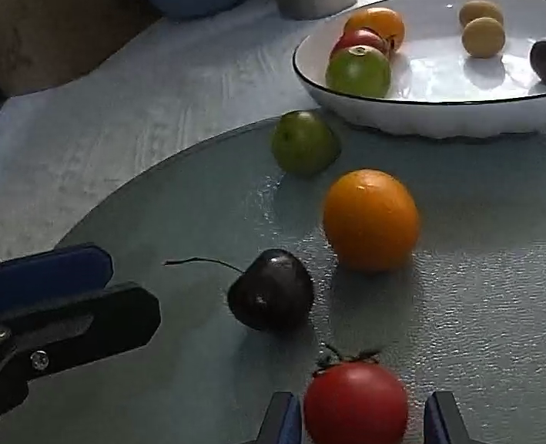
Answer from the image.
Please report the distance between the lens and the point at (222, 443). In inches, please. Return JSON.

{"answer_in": 5.3}

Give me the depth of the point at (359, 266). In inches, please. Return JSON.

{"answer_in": 6.1}

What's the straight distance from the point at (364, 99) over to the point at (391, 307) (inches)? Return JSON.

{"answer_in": 3.4}

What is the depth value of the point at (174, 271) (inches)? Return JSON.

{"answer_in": 7.8}

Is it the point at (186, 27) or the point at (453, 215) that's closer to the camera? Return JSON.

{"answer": "point at (453, 215)"}

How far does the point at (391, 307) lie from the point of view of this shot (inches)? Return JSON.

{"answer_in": 5.9}

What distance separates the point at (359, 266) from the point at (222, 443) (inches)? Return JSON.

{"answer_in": 2.9}

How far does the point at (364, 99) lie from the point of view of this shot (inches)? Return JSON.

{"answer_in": 7.4}

